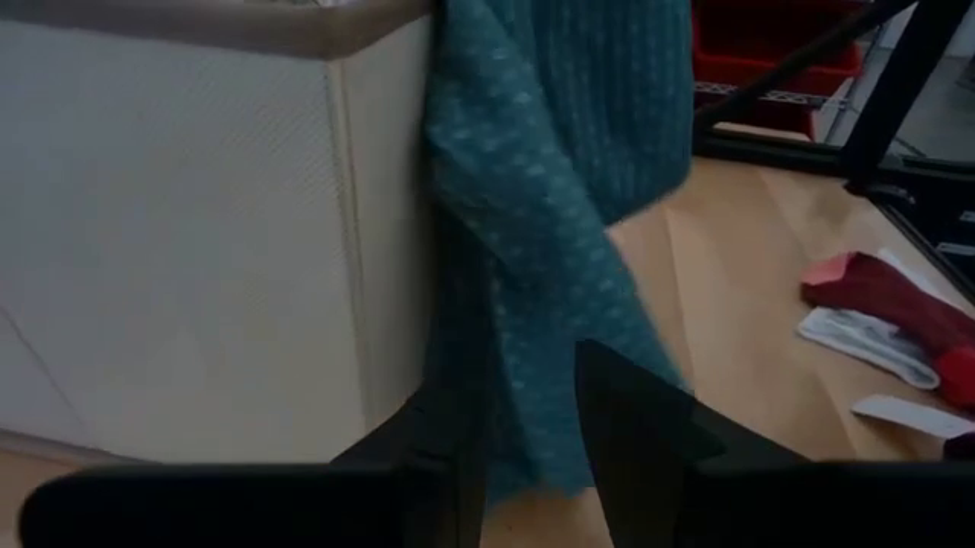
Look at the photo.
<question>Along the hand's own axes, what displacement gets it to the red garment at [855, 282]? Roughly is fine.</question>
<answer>Using the gripper's own axes, the move from the fingertips to the red garment at [855, 282] is 27 centimetres to the right, 7 centimetres down and 26 centimetres forward.</answer>
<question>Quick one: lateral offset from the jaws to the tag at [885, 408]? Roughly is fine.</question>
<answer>The TCP must translate sideways to align with the tag at [885, 408], by 23 centimetres to the right.</answer>
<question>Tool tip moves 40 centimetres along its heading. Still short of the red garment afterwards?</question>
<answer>Nope.</answer>
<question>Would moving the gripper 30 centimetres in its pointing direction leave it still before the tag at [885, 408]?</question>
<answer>Nope.</answer>
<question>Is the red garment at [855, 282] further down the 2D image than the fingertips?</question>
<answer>Nope.</answer>
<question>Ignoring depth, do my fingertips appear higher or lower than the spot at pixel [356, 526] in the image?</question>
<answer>The fingertips are higher in the image.</answer>
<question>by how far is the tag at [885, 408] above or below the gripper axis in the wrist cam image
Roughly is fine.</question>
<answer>In the end effector frame, the vertical misalignment between the approach axis and the tag at [885, 408] is 12 centimetres down.</answer>
